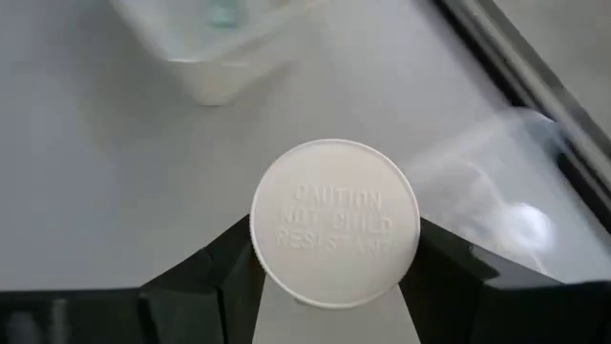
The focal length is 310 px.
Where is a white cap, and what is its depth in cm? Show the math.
Position in the image: (336, 218)
Edge pixels: (335, 139), (335, 308)
Span in pixels = 308 − 139 = 169 px
Actual span ≈ 4.2 cm
Depth = focal length × actual span / span in pixels = 310 × 4.2 / 169 = 7.7 cm
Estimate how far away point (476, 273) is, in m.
0.061
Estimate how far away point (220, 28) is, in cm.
31.0
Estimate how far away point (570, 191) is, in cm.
29.6
